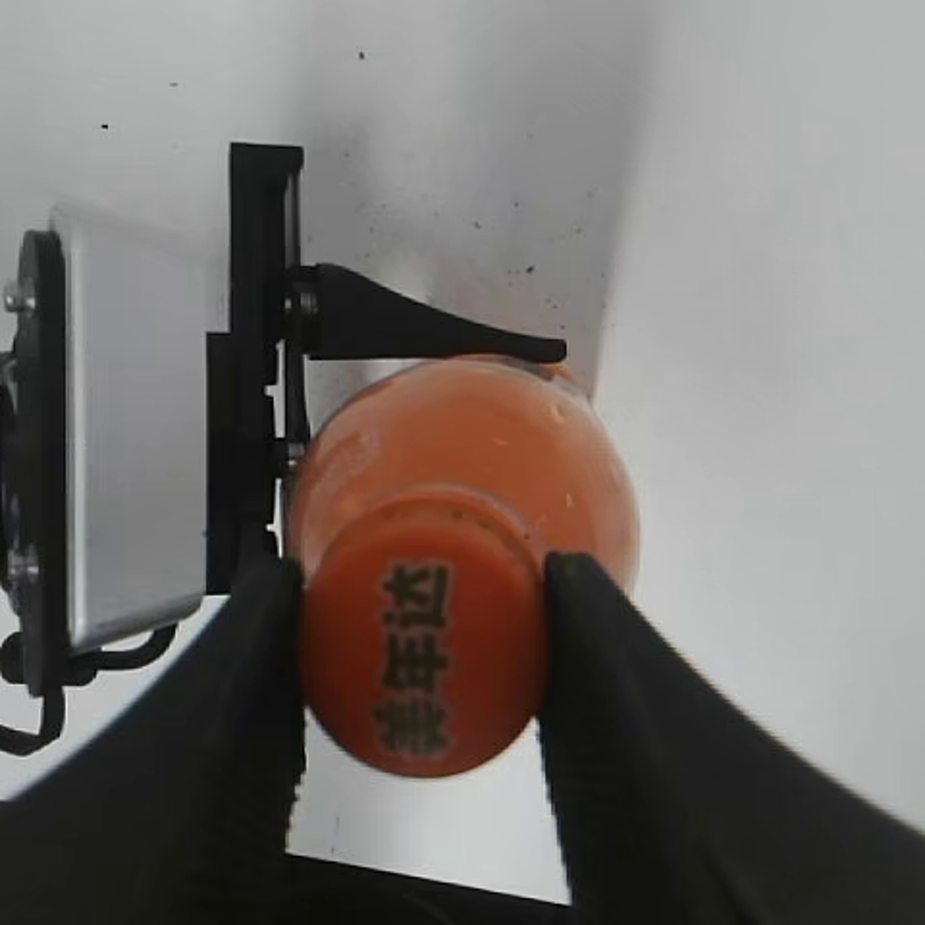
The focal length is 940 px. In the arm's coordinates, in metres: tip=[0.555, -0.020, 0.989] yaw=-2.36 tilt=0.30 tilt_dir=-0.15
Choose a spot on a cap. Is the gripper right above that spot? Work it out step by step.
Cap: at (426, 656)
Going straight down, the gripper lands at: (427, 626)
Error right in the picture ~ 0.001 m
Error up in the picture ~ -0.002 m
Picture right, in the arm's axes = (cos(yaw), sin(yaw)) = (cos(-2.36), sin(-2.36)) = (-0.710, -0.704)
Picture up, in the arm's axes = (-sin(yaw), cos(yaw)) = (0.704, -0.710)
Move = error right * picture right + error up * picture up = 0.001 * (-0.710, -0.704) + (-0.002) * (0.704, -0.710) = (-0.002, 0.001) m
Goal = tip + move = (0.555, -0.020) + (-0.002, 0.001) = (0.553, -0.019) m
Length of the move = sqrt((-0.002)**2 + 0.001**2) = 0.002 m
Lined up (within 0.02 m)? 0.002 < 0.02, so yes
